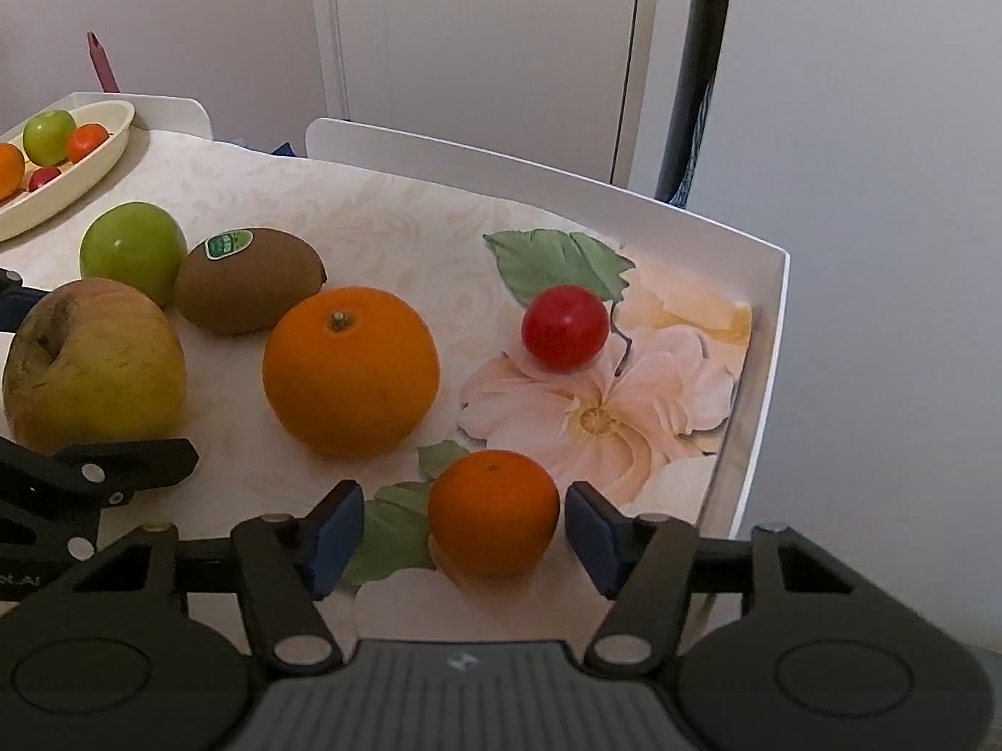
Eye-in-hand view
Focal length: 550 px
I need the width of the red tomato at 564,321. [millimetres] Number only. 33
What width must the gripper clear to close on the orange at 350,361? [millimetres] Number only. 57
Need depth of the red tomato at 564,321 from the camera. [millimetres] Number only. 196
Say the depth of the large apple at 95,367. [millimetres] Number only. 138
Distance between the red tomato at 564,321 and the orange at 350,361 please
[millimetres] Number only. 81
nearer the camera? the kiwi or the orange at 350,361 orange
